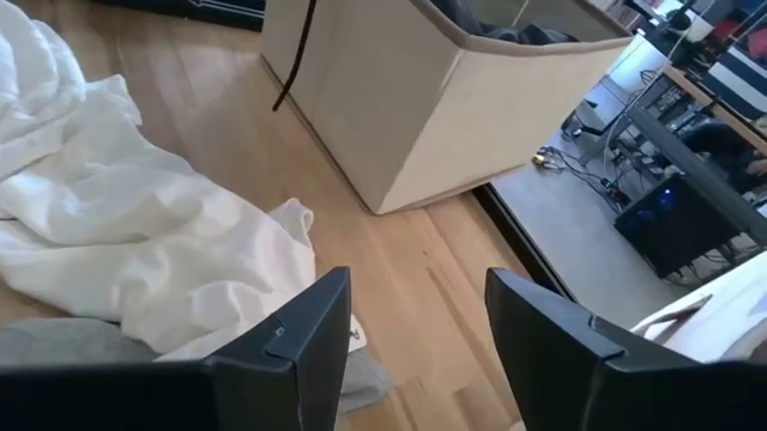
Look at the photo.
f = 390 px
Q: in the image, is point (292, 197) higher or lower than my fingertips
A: higher
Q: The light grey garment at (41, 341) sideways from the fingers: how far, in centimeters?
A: 19.4cm to the left
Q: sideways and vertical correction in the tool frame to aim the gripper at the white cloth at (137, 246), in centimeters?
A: 17.7cm to the left; 5.1cm down
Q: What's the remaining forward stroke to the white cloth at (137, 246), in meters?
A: 0.133m
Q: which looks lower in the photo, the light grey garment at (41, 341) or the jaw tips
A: the light grey garment at (41, 341)
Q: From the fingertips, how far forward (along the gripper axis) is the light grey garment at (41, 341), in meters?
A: 0.069m
